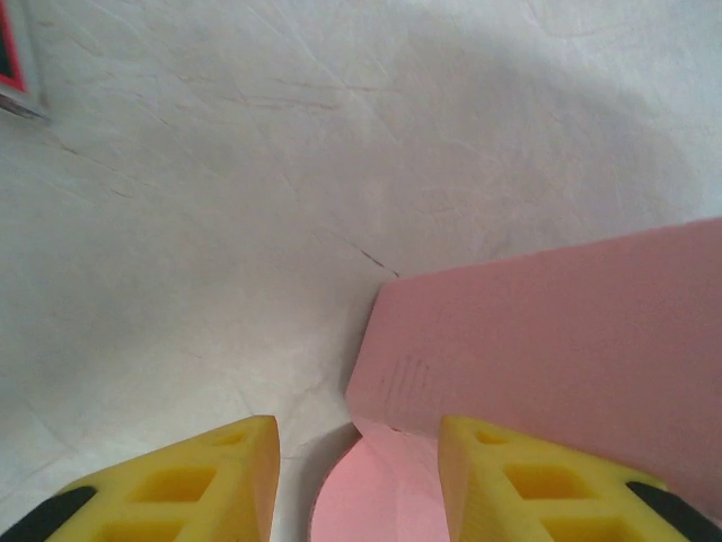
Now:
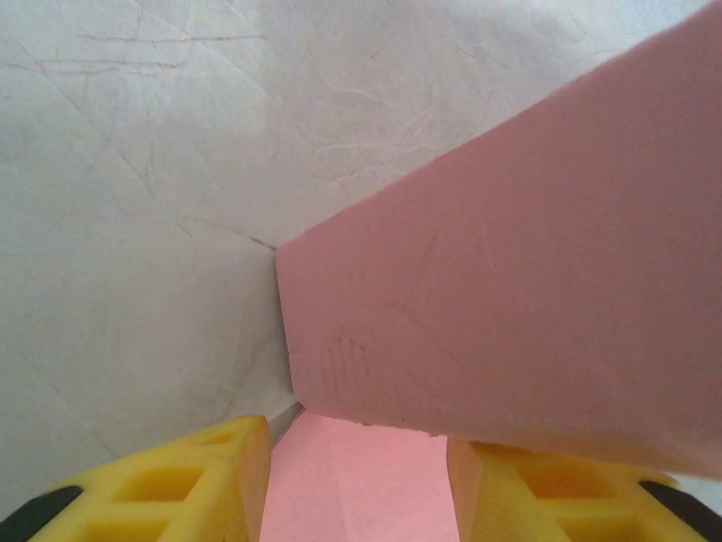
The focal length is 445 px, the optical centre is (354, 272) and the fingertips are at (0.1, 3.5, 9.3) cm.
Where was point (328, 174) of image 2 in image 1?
[427, 208]
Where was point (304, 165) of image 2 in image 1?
[410, 198]
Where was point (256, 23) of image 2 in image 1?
[395, 79]
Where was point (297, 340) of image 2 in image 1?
[373, 348]
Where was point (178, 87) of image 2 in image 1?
[331, 125]
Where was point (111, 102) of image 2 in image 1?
[284, 131]
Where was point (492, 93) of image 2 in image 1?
[571, 156]
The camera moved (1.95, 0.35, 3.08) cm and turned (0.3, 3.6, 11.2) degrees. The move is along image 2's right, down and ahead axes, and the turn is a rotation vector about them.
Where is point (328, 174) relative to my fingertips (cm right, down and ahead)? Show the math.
Same point in image 1: (427, 208)
Lens distortion: small
Corrected for the turn = (427, 208) rotated by (-0.3, -3.6, -11.2) degrees = (385, 201)
Shift in x = 385 - 328 = 57 px
Pixels from centre = 385 - 354 = 31 px
Depth = (focal length · move right - pixels from centre · move ahead) / shift = (445 · 1.95 - 31 · 3.08) / 57 = (867.75 - 95.48) / 57 = 772.27 / 57 = 13.5 cm
Right of the camera = (x - centre x) · depth / focal length = (328 - 354) · 13.5 / 445 = -0.8 cm
Down from the camera = (y - centre y) · depth / focal length = (174 - 272) · 13.5 / 445 = -3.0 cm
From the fingertips = (right, down, depth) - fingertips = (-0.8, -3.0, 13.5) - (0.1, 3.5, 9.3) = (-0.9, -6.5, 4.2) cm
Between the fingers? no
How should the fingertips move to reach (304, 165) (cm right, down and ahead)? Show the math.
Same point in image 1: (410, 198)
Lens distortion: small
Corrected for the turn = (410, 198) rotated by (-0.3, -3.6, -11.2) degrees = (367, 194)
Shift in x = 367 - 304 = 63 px
Pixels from centre = 367 - 354 = 13 px
Depth = (focal length · move right - pixels from centre · move ahead) / shift = (445 · 1.95 - 13 · 3.08) / 63 = (867.75 - 40.04) / 63 = 827.71 / 63 = 13.1 cm
Right of the camera = (x - centre x) · depth / focal length = (304 - 354) · 13.1 / 445 = -1.5 cm
Down from the camera = (y - centre y) · depth / focal length = (165 - 272) · 13.1 / 445 = -3.1 cm
From the fingertips = (right, down, depth) - fingertips = (-1.5, -3.1, 13.1) - (0.1, 3.5, 9.3) = (-1.6, -6.6, 3.8) cm
Between the fingers? no
